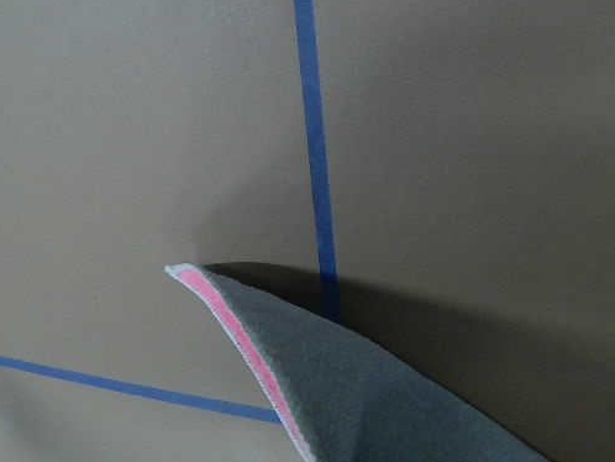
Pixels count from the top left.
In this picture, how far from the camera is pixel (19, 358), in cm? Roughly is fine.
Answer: 47 cm
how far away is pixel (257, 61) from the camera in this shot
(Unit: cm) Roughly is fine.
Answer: 30 cm
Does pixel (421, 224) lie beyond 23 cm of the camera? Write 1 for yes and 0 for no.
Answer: 1
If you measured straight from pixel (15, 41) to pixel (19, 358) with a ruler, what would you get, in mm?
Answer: 264 mm
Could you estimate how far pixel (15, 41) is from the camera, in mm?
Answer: 364 mm
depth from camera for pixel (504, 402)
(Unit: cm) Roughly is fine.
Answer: 30 cm
